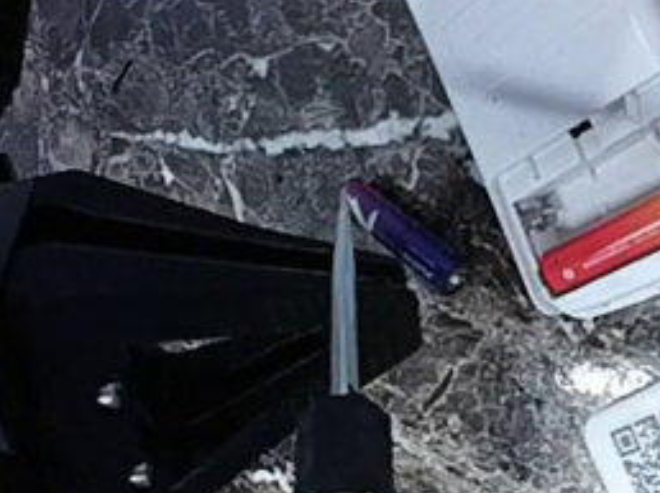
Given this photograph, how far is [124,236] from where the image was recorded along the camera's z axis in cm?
17.5

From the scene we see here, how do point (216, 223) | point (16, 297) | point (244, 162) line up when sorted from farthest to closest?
point (244, 162) → point (216, 223) → point (16, 297)

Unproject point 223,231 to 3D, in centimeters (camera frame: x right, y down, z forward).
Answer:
(-2.2, -0.3, 18.0)

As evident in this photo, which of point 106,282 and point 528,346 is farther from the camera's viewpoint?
point 528,346

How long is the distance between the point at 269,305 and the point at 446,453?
3.46 inches

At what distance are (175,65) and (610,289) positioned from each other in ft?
0.63

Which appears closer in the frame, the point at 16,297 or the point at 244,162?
the point at 16,297

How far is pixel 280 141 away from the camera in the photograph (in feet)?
0.86

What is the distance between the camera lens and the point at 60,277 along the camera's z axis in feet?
0.48

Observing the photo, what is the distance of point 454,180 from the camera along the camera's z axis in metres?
0.21

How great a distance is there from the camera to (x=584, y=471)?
191mm

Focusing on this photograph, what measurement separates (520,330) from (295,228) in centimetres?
8.6

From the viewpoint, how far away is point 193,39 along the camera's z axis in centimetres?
29.4

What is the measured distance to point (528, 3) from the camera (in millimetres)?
165

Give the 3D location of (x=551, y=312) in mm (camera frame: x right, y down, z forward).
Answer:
(46, 14, 178)

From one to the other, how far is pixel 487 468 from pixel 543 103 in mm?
97

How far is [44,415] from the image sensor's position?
153mm

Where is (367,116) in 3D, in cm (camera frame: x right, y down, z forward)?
(1.0, -3.5, 23.2)

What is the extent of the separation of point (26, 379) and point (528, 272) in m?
0.10

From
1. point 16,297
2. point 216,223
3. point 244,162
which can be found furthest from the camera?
point 244,162

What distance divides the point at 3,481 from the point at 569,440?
0.12 meters

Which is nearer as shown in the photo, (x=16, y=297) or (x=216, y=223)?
(x=16, y=297)

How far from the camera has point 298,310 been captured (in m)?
0.16
